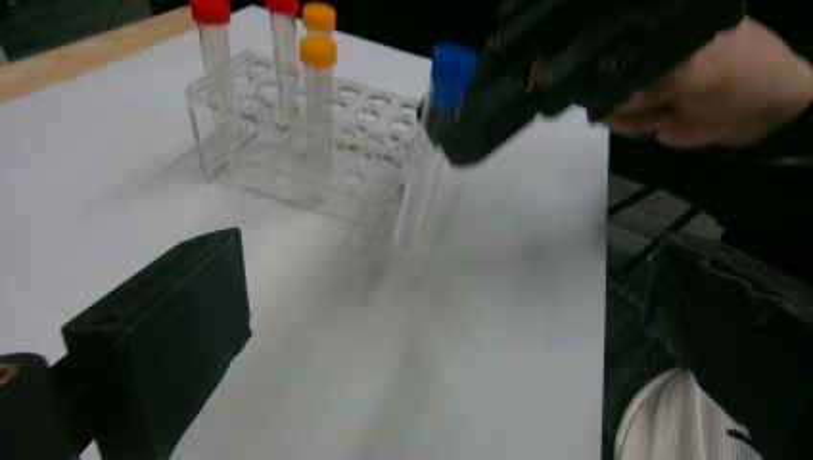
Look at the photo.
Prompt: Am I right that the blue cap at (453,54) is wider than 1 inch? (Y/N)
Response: N

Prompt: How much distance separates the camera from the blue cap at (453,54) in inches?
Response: approx. 6.0 inches

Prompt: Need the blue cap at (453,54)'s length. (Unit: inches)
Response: approx. 0.9 inches

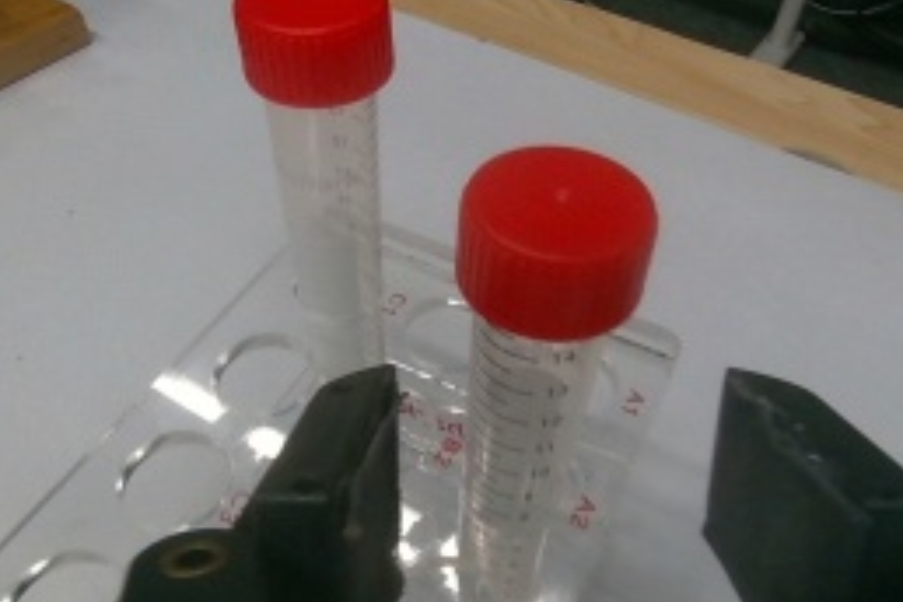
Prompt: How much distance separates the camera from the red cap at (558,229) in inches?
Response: approx. 3.0 inches

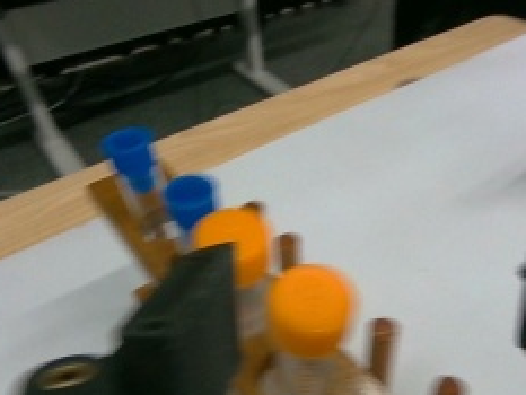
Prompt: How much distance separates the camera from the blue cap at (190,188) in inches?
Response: approx. 5.9 inches

